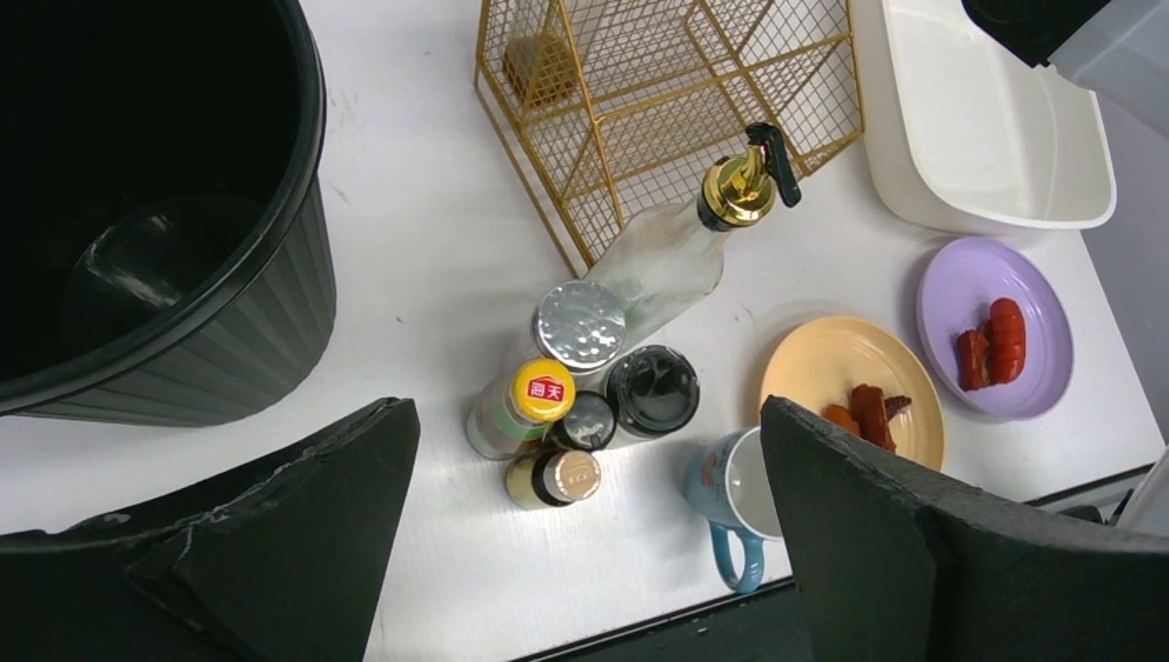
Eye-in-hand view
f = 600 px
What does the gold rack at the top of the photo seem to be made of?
Metal wire mesh

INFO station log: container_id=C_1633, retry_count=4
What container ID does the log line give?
The log line gives the container ID as C_1633.

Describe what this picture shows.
A white table seen from above holds a cluster of bottles and jars, a blue mug, two plates of food, a gold wire rack, a white tub and a large black bin, with dark gripper fingers at the bottom edge.

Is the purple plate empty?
No, there is food on it.

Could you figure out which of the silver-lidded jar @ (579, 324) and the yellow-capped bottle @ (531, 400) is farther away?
the silver-lidded jar

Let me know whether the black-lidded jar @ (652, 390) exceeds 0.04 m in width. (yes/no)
yes

